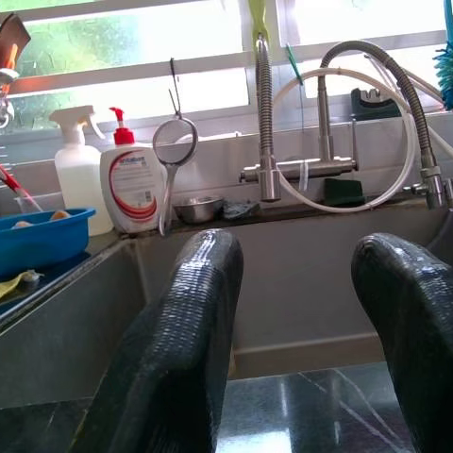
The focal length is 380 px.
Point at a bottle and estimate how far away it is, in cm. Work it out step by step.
Pixel: (132, 172)
Opposite edges: (133, 132), (133, 232)
Apparent size = 232 − 132 = 100 px
Real size ≈ 15.2 cm
Depth = focal length × real size / apparent size = 380 × 15.2 / 100 = 57.8 cm
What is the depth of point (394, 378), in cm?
8.7
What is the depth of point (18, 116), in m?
0.669
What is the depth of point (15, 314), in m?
0.320
